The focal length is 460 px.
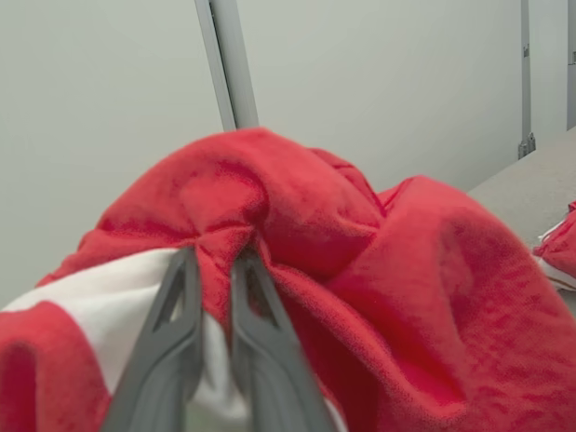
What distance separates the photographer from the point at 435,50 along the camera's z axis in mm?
1143

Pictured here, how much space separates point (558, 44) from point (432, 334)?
153.1 centimetres

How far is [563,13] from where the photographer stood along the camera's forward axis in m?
1.322

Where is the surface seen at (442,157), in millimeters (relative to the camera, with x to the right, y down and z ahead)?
(399, -151, 1252)

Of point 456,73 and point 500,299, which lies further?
point 456,73

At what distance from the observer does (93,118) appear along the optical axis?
60.4 cm

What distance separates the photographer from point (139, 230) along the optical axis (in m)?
0.118

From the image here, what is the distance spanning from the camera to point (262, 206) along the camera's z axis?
0.105m

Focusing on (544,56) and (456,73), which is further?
(544,56)

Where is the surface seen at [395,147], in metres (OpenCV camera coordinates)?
(0.248, -0.159, 1.103)

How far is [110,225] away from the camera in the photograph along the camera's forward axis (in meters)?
0.120

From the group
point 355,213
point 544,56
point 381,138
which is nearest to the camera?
point 355,213

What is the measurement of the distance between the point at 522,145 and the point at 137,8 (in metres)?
1.344

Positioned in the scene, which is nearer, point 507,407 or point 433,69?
point 507,407

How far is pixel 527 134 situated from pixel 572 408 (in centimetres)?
165.8

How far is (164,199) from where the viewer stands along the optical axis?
0.114 m

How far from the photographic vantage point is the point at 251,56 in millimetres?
777

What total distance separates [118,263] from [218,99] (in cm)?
67.6

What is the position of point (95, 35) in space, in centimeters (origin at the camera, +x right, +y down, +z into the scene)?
(-25.8, -24.4, 59.0)

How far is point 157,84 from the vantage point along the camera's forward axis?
66.5cm

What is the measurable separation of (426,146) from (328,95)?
1.261ft

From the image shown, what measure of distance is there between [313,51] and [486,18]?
2.176ft

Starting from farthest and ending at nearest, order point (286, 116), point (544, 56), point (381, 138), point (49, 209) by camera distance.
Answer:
1. point (544, 56)
2. point (381, 138)
3. point (286, 116)
4. point (49, 209)
